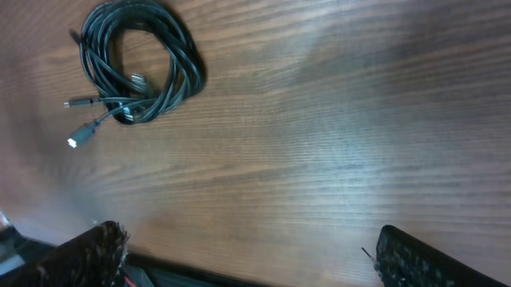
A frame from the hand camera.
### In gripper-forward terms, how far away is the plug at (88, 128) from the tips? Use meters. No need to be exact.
Around 0.25 metres

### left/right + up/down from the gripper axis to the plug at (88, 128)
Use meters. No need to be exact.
0.22 metres left, 0.05 metres down

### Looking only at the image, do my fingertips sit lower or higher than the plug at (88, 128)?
Lower

